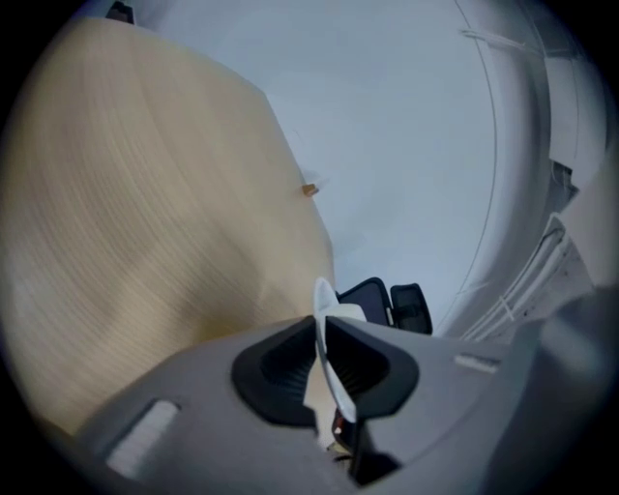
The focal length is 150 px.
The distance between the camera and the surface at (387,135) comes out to 61.7 cm.
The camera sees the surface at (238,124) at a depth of 29.6 cm.
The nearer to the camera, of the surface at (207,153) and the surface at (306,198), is the surface at (207,153).
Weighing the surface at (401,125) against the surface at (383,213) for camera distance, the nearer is the surface at (401,125).
